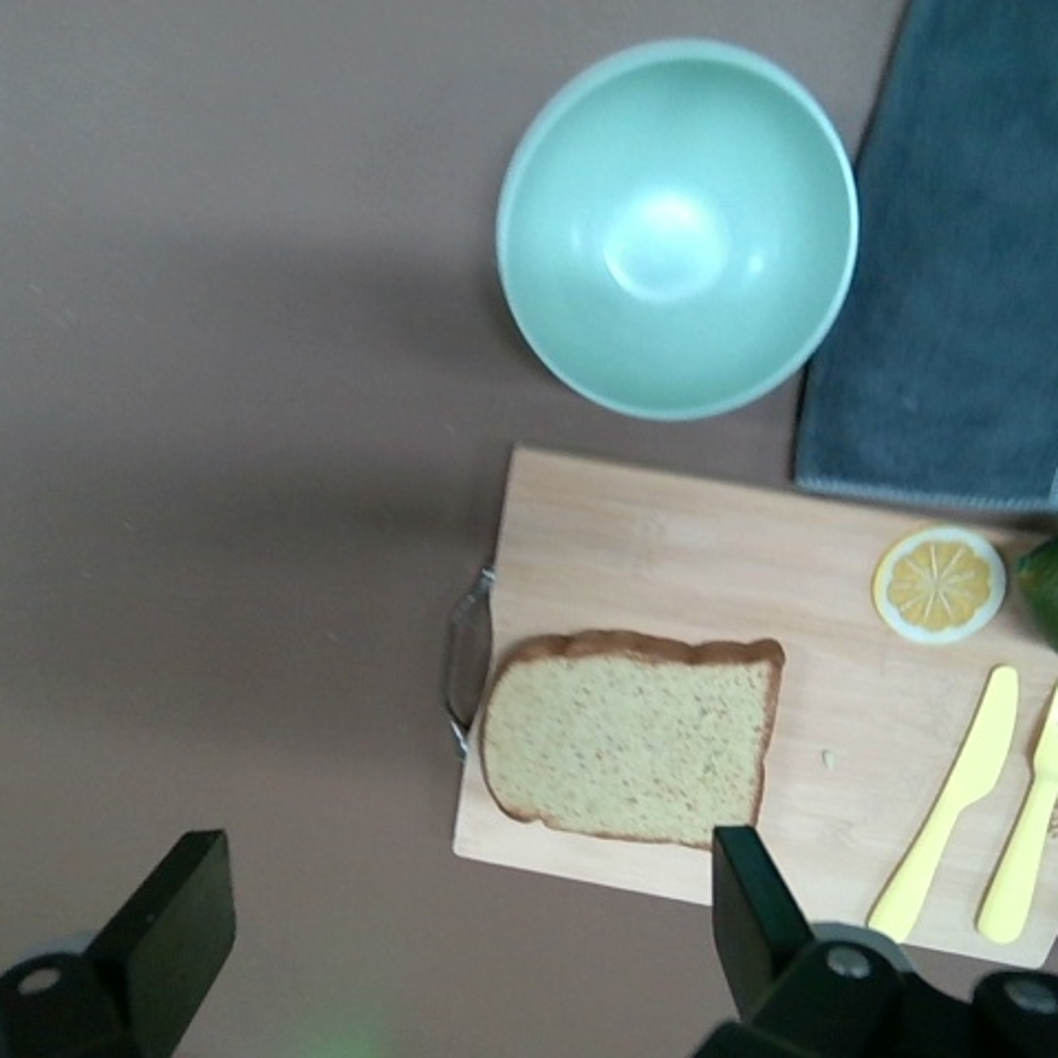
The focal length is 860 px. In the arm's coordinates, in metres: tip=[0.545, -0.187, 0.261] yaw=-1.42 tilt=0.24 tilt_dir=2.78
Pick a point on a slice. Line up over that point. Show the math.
Slice: at (624, 737)
Going straight down, the gripper lands at: (564, 488)
Error right in the picture ≈ 0.031 m
Error up in the picture ≈ -0.122 m
Picture right, in the arm's axes = (cos(yaw), sin(yaw)) = (cos(-1.42), sin(-1.42)) = (0.150, -0.989)
Picture up, in the arm's axes = (-sin(yaw), cos(yaw)) = (0.989, 0.150)
Move = error right × picture right + error up × picture up = 0.031 × (0.150, -0.989) + (-0.122) × (0.989, 0.150) = (-0.116, -0.049) m
New position = tip + move = (0.545, -0.187) + (-0.116, -0.049) = (0.429, -0.236) m
Length of the move = √((-0.116)² + (-0.049)²) = 0.126 m
Lined up before the move (within 0.02 m)? 0.126 ≥ 0.02, so no
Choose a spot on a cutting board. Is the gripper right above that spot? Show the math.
Cutting board: at (609, 545)
Going straight down, the gripper lands at: (564, 488)
Error right in the picture ≈ 0.021 m
Error up in the picture ≈ -0.028 m
Picture right, in the arm's axes = (cos(yaw), sin(yaw)) = (cos(-1.42), sin(-1.42)) = (0.150, -0.989)
Picture up, in the arm's axes = (-sin(yaw), cos(yaw)) = (0.989, 0.150)
Move = error right × picture right + error up × picture up = 0.021 × (0.150, -0.989) + (-0.028) × (0.989, 0.150) = (-0.025, -0.025) m
New position = tip + move = (0.545, -0.187) + (-0.025, -0.025) = (0.520, -0.212) m
Length of the move = √((-0.025)² + (-0.025)²) = 0.035 m
Lined up (within 0.02 m)? 0.035 ≥ 0.02, so no
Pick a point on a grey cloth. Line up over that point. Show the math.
Grey cloth: at (1037, 122)
Going straight down, the gripper lands at: (564, 488)
Error right in the picture ≈ 0.187 m
Error up in the picture ≈ 0.153 m
Picture right, in the arm's axes = (cos(yaw), sin(yaw)) = (cos(-1.42), sin(-1.42)) = (0.150, -0.989)
Picture up, in the arm's axes = (-sin(yaw), cos(yaw)) = (0.989, 0.150)
Move = error right × picture right + error up × picture up = 0.187 × (0.150, -0.989) + 0.153 × (0.989, 0.150) = (0.179, -0.162) m
New position = tip + move = (0.545, -0.187) + (0.179, -0.162) = (0.724, -0.349) m
Length of the move = √(0.179² + (-0.162)²) = 0.241 m
Lined up before the move (within 0.02 m)? 0.241 ≥ 0.02, so no
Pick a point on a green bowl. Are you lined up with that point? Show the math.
Green bowl: at (679, 219)
Going straight down, the gripper lands at: (564, 488)
Error right in the picture ≈ 0.048 m
Error up in the picture ≈ 0.117 m
Picture right, in the arm's axes = (cos(yaw), sin(yaw)) = (cos(-1.42), sin(-1.42)) = (0.150, -0.989)
Picture up, in the arm's axes = (-sin(yaw), cos(yaw)) = (0.989, 0.150)
Move = error right × picture right + error up × picture up = 0.048 × (0.150, -0.989) + 0.117 × (0.989, 0.150) = (0.123, -0.030) m
New position = tip + move = (0.545, -0.187) + (0.123, -0.030) = (0.668, -0.217) m
Length of the move = √(0.123² + (-0.030)²) = 0.127 m
Lined up (within 0.02 m)? 0.127 ≥ 0.02, so no
